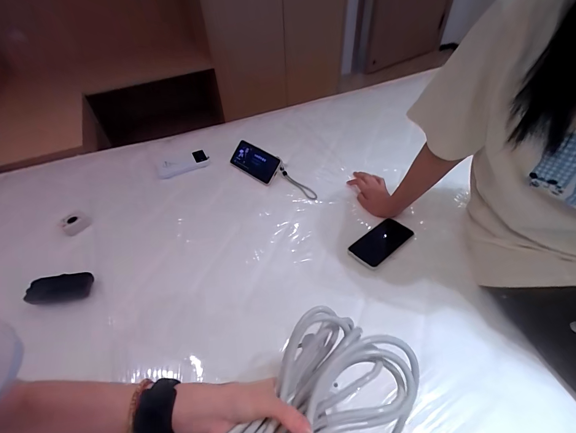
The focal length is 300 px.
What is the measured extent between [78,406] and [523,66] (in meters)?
0.629

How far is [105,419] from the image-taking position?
0.291m

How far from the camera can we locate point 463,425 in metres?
0.414

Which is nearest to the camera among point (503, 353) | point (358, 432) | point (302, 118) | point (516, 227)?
point (358, 432)

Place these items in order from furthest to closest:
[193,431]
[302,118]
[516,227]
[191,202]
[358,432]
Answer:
[302,118]
[191,202]
[516,227]
[358,432]
[193,431]

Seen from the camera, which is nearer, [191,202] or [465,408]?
[465,408]

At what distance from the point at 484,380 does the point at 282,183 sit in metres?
0.597

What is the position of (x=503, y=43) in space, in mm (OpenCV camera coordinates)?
(271, -216, 371)

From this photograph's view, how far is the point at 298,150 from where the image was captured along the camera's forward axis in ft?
3.337

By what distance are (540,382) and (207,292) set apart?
0.573 metres

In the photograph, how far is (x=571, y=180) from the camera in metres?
0.393

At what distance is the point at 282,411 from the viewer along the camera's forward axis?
10.82 inches

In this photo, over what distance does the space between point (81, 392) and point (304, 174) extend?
0.691m

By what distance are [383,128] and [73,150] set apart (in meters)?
1.102

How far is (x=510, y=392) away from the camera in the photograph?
17.15 inches

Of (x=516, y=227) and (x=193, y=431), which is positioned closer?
(x=193, y=431)

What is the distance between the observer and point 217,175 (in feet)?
2.816

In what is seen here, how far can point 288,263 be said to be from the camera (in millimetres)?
615

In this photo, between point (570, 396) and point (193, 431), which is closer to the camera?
point (193, 431)

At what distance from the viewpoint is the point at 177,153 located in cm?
98.8

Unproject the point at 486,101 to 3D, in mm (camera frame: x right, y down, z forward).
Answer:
(281, -163, 419)

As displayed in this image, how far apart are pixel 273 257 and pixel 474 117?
431 millimetres

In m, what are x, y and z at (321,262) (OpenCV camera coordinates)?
(0.069, 0.094, 0.611)
